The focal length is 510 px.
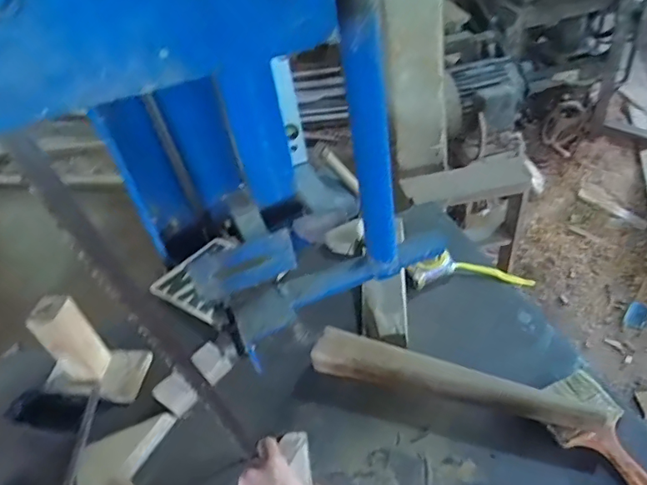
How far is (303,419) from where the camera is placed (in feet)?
2.118

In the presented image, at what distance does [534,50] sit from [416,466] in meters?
2.019

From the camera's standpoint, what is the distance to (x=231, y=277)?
48.8cm

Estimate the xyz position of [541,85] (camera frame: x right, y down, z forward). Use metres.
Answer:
(0.839, -0.605, 1.899)

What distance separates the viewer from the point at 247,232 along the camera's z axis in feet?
3.293

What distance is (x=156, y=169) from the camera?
3.112 ft

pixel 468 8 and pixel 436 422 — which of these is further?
pixel 468 8

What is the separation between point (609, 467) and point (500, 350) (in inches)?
8.11

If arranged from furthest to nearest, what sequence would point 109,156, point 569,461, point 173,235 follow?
1. point 173,235
2. point 109,156
3. point 569,461

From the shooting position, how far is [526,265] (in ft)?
5.761

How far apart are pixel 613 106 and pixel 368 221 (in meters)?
2.071

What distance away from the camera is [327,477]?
58.8 cm

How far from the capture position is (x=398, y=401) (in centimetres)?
64.2

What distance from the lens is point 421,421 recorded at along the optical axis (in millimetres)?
622

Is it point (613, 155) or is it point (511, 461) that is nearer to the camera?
point (511, 461)

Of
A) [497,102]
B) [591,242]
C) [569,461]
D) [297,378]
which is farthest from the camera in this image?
[591,242]

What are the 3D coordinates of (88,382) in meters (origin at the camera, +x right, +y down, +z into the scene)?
(-0.320, 0.192, 0.728)

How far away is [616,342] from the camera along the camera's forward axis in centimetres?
149.9

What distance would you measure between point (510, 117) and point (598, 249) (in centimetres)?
60.0

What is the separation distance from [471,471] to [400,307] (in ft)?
0.734

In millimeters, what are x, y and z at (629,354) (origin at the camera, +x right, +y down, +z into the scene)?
(914, 336, 1455)

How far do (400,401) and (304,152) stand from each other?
1.972 ft

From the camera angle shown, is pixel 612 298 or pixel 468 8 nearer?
pixel 612 298
